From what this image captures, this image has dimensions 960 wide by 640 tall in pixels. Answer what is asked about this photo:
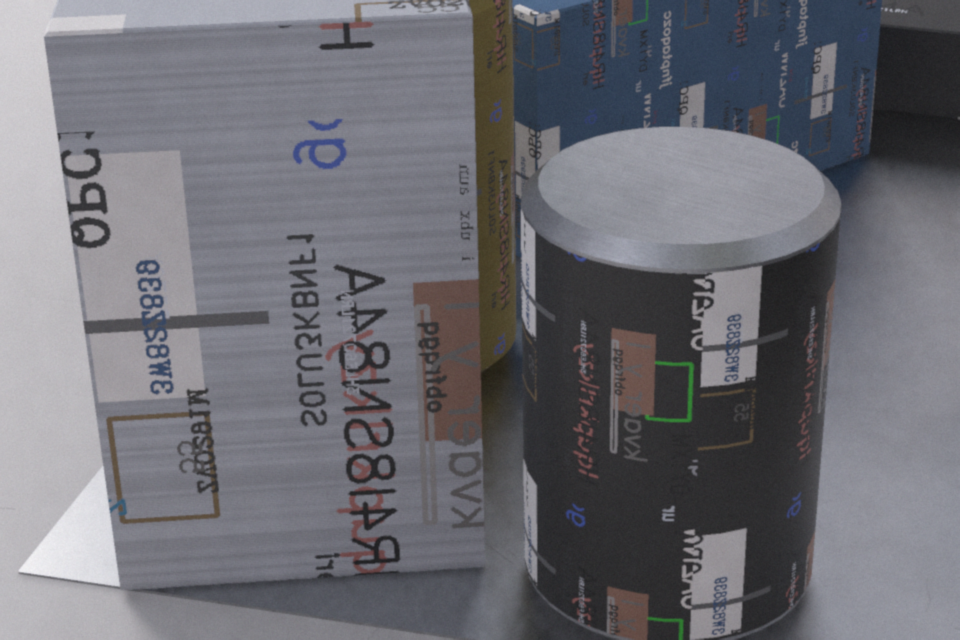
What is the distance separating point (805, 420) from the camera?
0.433 metres

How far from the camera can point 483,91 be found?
20.59 inches

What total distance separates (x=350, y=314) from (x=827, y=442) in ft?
0.534

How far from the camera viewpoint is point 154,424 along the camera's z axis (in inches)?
17.92

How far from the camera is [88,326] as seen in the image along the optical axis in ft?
1.447

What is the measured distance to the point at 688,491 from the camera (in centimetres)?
42.7

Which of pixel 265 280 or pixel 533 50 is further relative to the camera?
pixel 533 50

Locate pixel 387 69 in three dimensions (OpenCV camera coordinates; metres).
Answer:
(-0.021, -0.056, 0.417)

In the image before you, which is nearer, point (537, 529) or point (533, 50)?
point (537, 529)

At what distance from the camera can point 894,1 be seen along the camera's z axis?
761 mm

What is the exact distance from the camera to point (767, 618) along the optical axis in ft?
1.485

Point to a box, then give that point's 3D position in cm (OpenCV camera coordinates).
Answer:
(277, 281), at (-4.8, -0.9, 44.0)

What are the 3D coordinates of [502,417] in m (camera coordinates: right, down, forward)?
(0.007, 0.029, 0.550)

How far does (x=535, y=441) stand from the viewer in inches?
17.61

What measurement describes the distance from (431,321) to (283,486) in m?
0.059

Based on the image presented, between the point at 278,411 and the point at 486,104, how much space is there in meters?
0.120

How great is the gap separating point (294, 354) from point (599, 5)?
0.685ft
